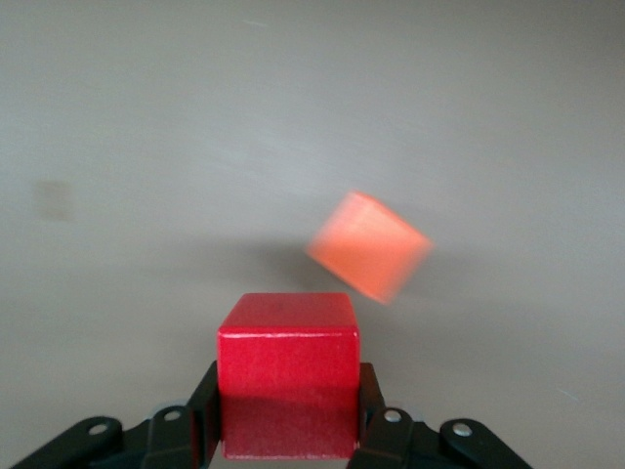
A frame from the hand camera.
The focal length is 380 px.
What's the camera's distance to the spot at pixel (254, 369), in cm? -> 13.0 cm
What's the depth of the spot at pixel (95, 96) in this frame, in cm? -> 27.1 cm
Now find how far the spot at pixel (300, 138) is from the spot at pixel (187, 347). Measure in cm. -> 17.7 cm
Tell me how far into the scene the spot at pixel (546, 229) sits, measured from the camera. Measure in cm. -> 27.8 cm
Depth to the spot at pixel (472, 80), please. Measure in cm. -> 27.0 cm
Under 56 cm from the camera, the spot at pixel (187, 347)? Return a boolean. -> true
